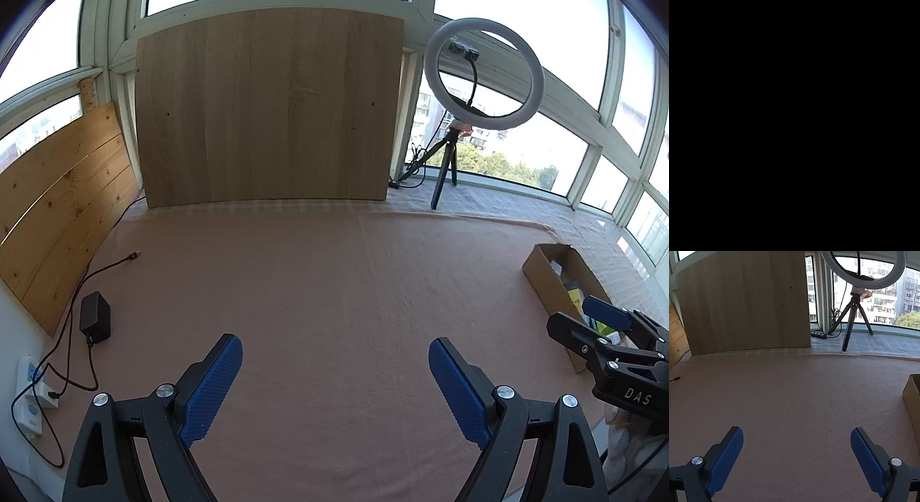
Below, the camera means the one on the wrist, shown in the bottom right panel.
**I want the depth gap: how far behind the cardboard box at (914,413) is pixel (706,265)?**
approx. 16.2 centimeters

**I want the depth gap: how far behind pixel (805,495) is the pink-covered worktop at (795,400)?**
approx. 16.1 centimeters

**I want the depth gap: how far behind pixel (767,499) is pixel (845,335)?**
approx. 28.7 centimeters

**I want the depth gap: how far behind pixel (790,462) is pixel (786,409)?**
approx. 9.3 centimeters

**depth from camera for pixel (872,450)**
approx. 7.6 centimeters

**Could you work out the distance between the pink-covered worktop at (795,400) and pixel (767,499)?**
approx. 22.4 centimeters

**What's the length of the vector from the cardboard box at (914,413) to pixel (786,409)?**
approx. 28.5 centimeters

